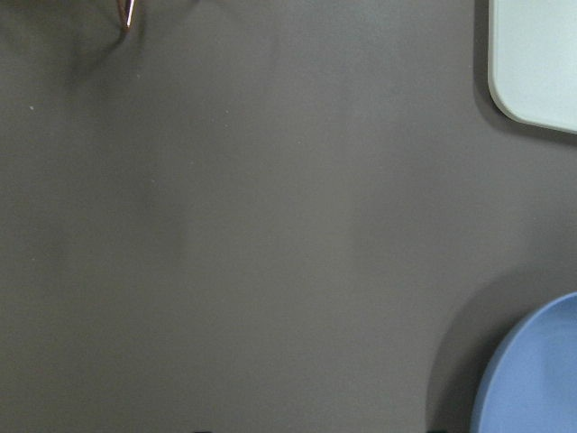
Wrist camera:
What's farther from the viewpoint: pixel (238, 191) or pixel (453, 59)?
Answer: pixel (453, 59)
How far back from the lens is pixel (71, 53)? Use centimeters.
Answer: around 25.4 centimeters
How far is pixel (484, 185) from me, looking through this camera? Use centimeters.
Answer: around 33.2 centimeters
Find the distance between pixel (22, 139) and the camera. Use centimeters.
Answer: around 24.2 centimeters
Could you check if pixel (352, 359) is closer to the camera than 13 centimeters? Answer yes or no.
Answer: no
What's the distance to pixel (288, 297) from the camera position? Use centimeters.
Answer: around 28.0 centimeters
